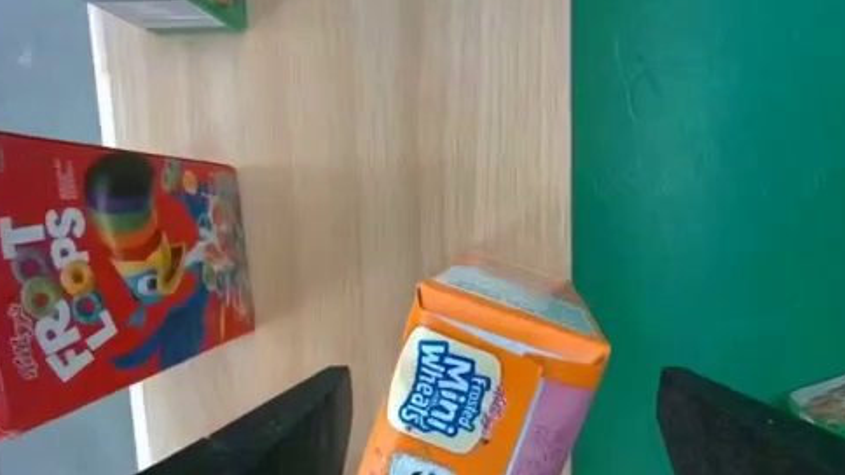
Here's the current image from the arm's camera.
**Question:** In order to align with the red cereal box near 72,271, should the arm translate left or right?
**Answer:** left

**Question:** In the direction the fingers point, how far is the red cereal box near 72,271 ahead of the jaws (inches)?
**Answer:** 1.9 inches

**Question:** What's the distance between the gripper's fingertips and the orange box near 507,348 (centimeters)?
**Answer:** 0.8 centimeters

